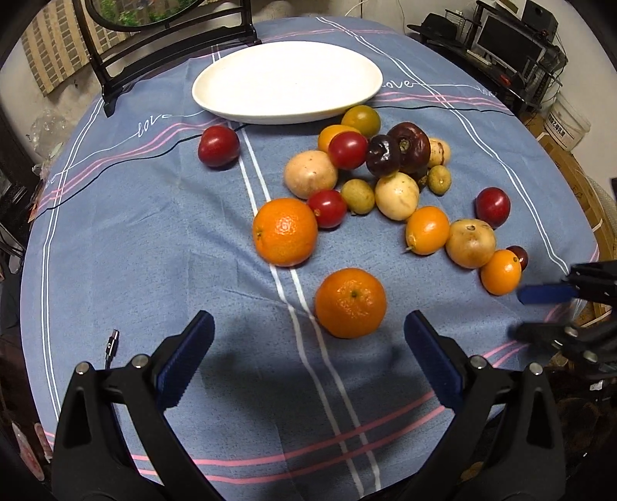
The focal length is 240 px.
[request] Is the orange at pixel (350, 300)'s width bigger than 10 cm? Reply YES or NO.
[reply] NO
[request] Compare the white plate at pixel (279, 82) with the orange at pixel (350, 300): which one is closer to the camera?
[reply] The orange is nearer.
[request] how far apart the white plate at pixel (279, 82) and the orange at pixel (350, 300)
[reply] Around 303 mm.
